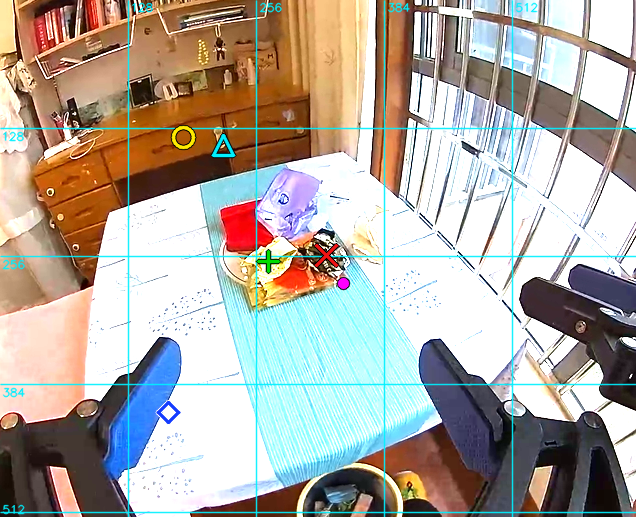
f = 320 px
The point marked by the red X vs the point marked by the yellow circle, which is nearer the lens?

point marked by the red X

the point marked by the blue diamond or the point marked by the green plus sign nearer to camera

point marked by the blue diamond

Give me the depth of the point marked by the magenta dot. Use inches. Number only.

21.7

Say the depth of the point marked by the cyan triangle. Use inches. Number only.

46.4

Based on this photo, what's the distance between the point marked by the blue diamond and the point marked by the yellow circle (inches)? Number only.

41.6

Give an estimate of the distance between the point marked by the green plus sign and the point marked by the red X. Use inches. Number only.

3.8

